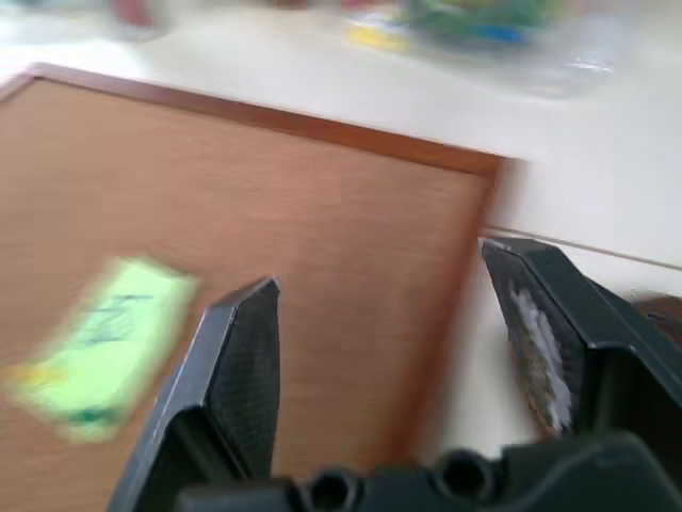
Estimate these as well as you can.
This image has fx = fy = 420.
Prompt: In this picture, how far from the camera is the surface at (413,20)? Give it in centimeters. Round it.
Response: 30

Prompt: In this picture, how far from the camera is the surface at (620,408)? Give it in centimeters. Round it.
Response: 6

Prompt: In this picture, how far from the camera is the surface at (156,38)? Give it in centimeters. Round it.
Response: 33

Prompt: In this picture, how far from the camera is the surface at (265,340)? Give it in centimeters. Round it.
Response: 9

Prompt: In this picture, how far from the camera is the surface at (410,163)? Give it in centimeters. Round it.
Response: 24

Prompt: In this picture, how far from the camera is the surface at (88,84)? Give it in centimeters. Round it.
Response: 28

